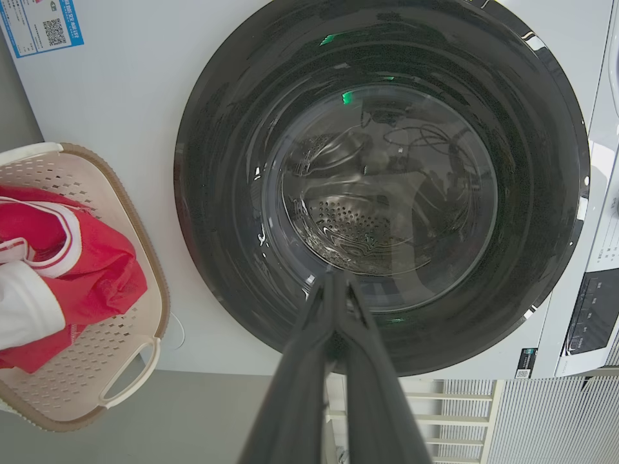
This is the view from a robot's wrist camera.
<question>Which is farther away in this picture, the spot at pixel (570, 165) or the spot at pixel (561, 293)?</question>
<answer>The spot at pixel (561, 293) is the farther one.</answer>
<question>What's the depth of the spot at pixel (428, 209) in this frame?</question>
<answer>36.4 centimeters, roughly.</answer>
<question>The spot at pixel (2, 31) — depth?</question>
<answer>The camera is 37.7 centimeters from the spot at pixel (2, 31).</answer>
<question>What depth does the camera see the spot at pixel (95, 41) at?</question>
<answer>Estimated at 34.7 centimeters.</answer>
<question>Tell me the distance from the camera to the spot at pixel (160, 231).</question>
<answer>44.0 centimeters or so.</answer>
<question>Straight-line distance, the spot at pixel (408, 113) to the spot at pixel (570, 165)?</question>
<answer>16.2 centimeters or so.</answer>
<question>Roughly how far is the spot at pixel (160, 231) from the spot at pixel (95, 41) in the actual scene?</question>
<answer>Straight line: 22.7 centimeters.</answer>
